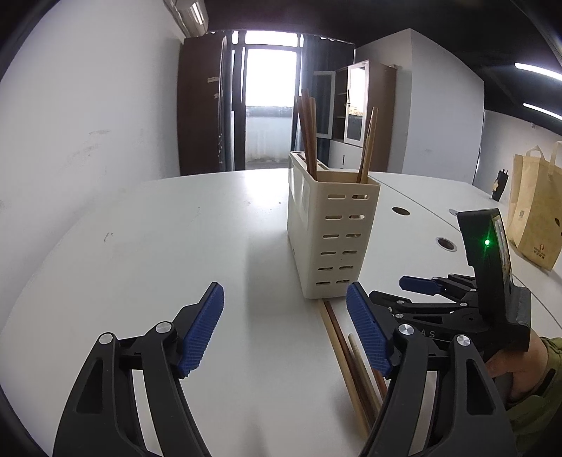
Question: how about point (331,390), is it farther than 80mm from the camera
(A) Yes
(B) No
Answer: A

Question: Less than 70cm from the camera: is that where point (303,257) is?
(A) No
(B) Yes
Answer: B

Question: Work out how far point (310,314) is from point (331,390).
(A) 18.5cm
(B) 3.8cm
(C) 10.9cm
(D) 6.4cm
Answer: C

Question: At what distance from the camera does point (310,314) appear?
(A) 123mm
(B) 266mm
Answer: B

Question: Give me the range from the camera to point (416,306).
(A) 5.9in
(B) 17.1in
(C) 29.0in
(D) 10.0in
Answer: A

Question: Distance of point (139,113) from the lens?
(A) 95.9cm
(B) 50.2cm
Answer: A

